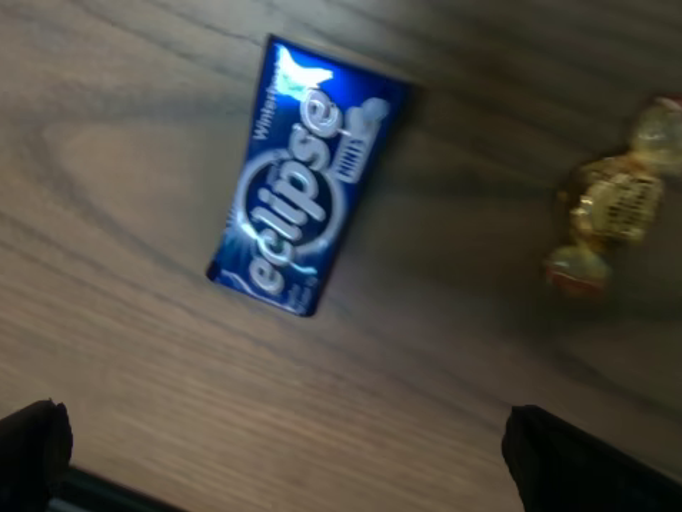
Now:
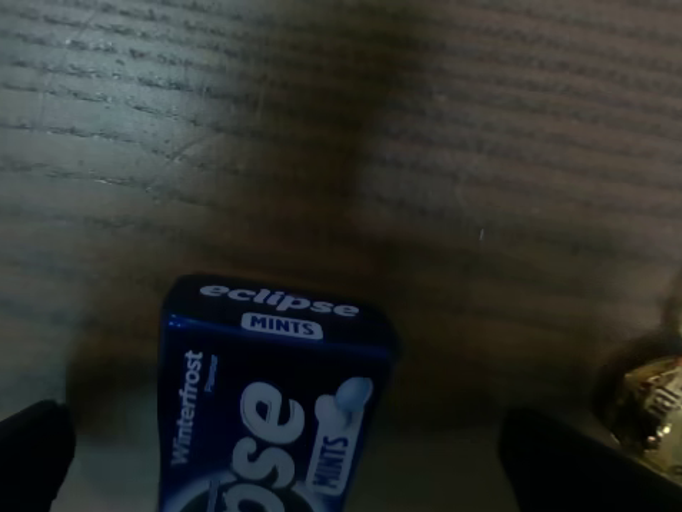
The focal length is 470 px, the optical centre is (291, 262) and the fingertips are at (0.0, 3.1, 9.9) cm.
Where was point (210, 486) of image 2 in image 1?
[273, 158]
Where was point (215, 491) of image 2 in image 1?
[276, 162]
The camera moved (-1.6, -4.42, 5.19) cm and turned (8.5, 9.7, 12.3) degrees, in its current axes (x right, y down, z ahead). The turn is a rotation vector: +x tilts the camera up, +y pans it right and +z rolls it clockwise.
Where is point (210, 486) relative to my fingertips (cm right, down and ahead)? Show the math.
Match in image 1: (273, 158)
Lens distortion: small
Without the rotation = (273, 158) rotated by (-8.5, -9.7, -12.3) degrees = (179, 242)
Parallax in y = 242 - 486 = -244 px
Pixels from centre = 242 - 262 = -20 px
Depth = (focal length * move down - pixels from centre * move ahead) / parallax = (470 * (-4.42) - (-20) * 5.19) / (-244) = (-2077.4 - (-103.8)) / (-244) = -1973.6 / (-244) = 8.1 cm
Right of the camera = (x - centre x) * depth / focal length = (210 - 291) * 8.1 / 470 = -1.4 cm
Down from the camera = (y - centre y) * depth / focal length = (486 - 262) * 8.1 / 470 = 3.9 cm
Offset = (right, down, depth) - fingertips = (-1.4, 3.9, 8.1) - (0.0, 3.1, 9.9) = (-1.4, 0.8, -1.8) cm
Between the fingers? yes
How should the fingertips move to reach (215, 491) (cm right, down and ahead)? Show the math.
Match in image 1: (276, 162)
Lens distortion: small
Without the rotation = (276, 162) rotated by (-8.5, -9.7, -12.3) degrees = (183, 245)
Parallax in y = 245 - 491 = -246 px
Pixels from centre = 245 - 262 = -17 px
Depth = (focal length * move down - pixels from centre * move ahead) / parallax = (470 * (-4.42) - (-17) * 5.19) / (-246) = (-2077.4 - (-88.23)) / (-246) = -1989.17 / (-246) = 8.1 cm
Right of the camera = (x - centre x) * depth / focal length = (215 - 291) * 8.1 / 470 = -1.3 cm
Down from the camera = (y - centre y) * depth / focal length = (491 - 262) * 8.1 / 470 = 3.9 cm
Offset = (right, down, depth) - fingertips = (-1.3, 3.9, 8.1) - (0.0, 3.1, 9.9) = (-1.3, 0.8, -1.8) cm
Between the fingers? yes
